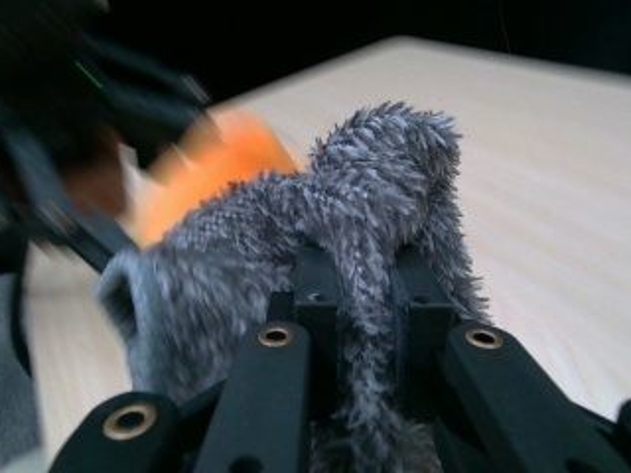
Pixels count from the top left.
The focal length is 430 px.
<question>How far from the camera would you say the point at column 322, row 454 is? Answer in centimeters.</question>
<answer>8.0</answer>
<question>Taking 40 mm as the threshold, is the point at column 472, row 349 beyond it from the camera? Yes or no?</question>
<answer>yes</answer>
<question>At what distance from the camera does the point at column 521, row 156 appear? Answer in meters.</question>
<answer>0.374</answer>
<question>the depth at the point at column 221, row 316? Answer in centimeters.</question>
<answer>9.2</answer>
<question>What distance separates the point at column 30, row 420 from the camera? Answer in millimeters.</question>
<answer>1072</answer>
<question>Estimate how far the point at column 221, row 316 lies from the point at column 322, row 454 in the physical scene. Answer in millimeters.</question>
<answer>34</answer>
